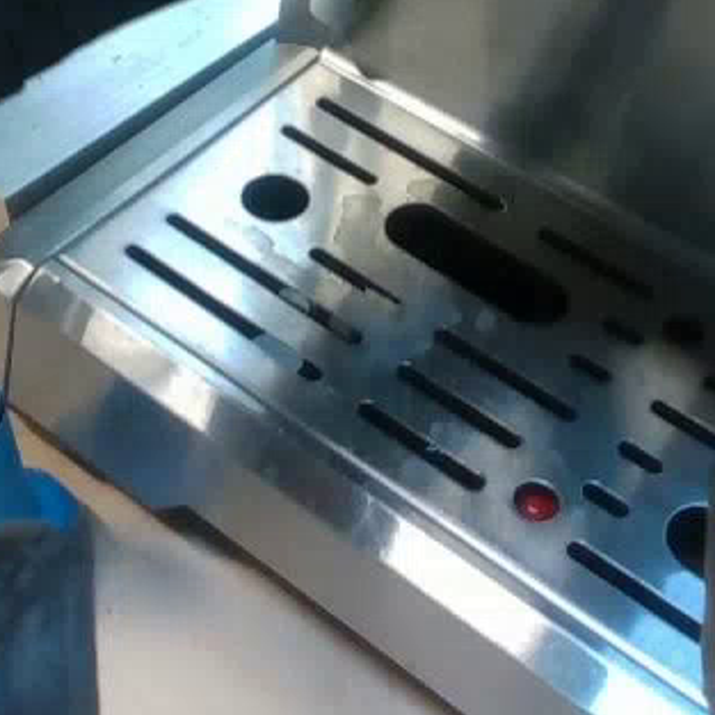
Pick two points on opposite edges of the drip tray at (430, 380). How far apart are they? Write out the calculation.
True span ≈ 13.3 cm
Edges: (414, 672), (679, 254)
Span in the image = sqrt((679 - 414)^2 + (672 - 254)^2) = 495 px
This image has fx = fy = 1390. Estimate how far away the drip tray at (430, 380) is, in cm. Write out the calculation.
Depth = focal length * true span / span in the image = 1390 * 13.3 / 495 = 37.3 cm
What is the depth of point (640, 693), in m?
0.295
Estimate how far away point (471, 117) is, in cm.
40.5
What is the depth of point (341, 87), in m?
0.419
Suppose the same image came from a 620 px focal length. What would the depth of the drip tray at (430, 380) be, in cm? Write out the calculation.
Depth = focal length * true span / span in the image = 620 * 13.3 / 495 = 16.7 cm
